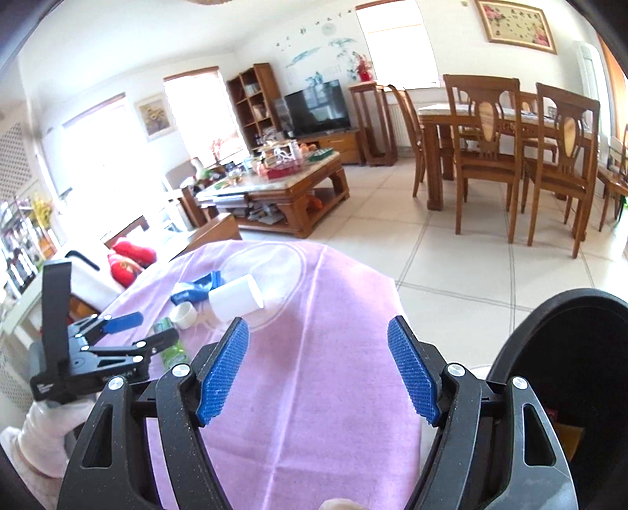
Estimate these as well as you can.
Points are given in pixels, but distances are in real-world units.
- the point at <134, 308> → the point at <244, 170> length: 2.32 m
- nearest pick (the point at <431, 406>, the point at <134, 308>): The point at <431, 406>
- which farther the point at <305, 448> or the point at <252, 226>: The point at <252, 226>
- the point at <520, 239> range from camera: 1.13 m
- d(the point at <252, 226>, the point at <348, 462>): 2.09 m
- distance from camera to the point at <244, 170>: 2.36 m
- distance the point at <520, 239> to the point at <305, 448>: 1.68 m
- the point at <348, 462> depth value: 0.11 m
